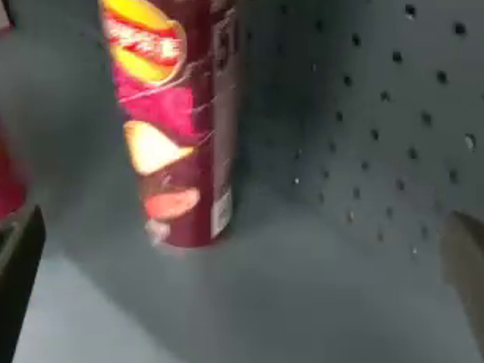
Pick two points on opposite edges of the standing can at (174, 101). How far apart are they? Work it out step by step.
Actual size ≈ 6.4 cm
Edges: (120, 103), (237, 100)
Size in the image = √((237 - 120)² + (103 - 100)²) = 117 px
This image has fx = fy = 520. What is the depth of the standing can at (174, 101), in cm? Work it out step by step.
Distance from the camera = focal length · actual size / size in the image = 520 · 6.4 / 117 = 28.4 cm
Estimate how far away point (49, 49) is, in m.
0.531
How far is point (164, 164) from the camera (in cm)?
30.6
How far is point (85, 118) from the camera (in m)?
0.466
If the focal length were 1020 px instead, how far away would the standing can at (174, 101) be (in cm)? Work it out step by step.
Distance from the camera = focal length · actual size / size in the image = 1020 · 6.4 / 117 = 55.8 cm
